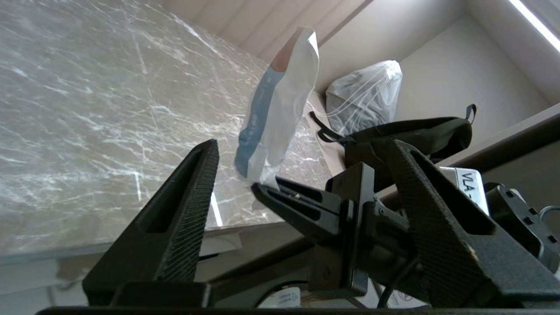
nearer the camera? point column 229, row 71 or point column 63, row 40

point column 63, row 40

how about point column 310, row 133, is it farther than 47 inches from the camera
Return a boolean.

False

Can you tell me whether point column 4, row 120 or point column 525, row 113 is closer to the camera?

That's point column 4, row 120.

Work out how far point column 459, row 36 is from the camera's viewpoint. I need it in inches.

Depth: 39.6 inches.

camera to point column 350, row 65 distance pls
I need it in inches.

Estimated at 41.3 inches.

